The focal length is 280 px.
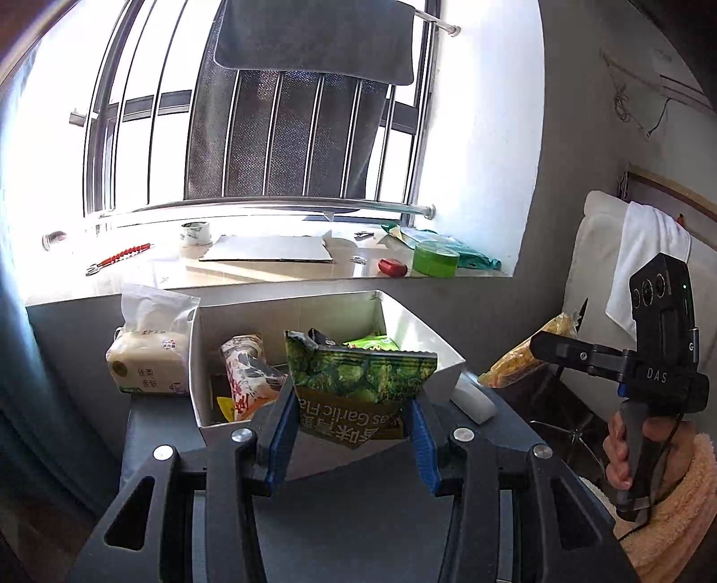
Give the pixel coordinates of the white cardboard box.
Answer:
(429, 345)

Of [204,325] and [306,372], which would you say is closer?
[306,372]

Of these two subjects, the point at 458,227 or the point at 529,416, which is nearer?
the point at 458,227

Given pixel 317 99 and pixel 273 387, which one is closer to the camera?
pixel 273 387

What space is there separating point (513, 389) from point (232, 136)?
1.44 meters

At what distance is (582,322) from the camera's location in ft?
1.89

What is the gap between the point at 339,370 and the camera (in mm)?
103

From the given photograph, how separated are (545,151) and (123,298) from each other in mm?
977

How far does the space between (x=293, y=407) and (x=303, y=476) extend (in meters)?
0.22

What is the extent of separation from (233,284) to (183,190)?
500mm

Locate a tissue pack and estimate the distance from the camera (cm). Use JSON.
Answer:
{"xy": [148, 359], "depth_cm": 28.6}

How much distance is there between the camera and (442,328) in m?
0.65

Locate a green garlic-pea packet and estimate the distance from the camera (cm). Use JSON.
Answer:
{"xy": [358, 386], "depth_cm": 10.3}

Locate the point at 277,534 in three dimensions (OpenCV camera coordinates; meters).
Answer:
(-0.073, 0.216, 0.194)

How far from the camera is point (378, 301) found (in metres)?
0.44

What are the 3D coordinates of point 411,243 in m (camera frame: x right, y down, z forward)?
(0.168, -0.192, 0.765)

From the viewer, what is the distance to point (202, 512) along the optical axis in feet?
0.62

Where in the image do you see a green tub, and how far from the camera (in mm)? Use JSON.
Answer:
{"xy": [434, 258], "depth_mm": 543}

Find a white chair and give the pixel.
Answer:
[600, 287]

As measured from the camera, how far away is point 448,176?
867 millimetres

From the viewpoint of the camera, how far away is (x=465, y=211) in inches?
32.44

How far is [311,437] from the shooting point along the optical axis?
0.23m
